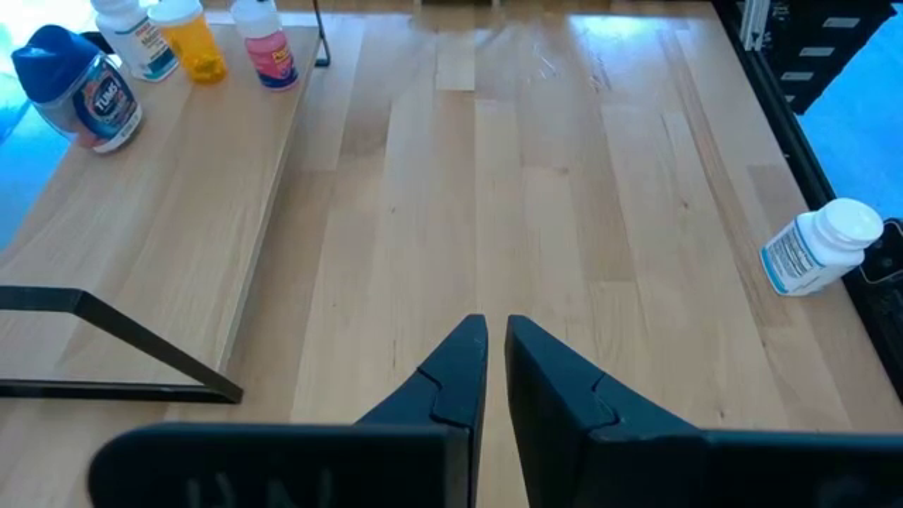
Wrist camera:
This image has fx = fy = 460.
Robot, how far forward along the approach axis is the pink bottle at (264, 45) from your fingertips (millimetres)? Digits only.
374
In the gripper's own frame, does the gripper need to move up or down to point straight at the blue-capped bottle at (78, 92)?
up
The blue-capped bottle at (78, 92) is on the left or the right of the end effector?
left
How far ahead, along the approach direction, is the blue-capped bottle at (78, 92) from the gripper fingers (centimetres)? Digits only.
29
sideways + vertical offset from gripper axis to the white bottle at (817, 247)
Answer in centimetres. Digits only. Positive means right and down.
(+27, +6)
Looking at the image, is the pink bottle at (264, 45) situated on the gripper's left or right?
left
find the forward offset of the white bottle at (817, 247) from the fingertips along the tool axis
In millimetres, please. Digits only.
236
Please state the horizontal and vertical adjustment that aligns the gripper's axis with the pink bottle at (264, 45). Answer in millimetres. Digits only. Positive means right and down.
(-192, -98)
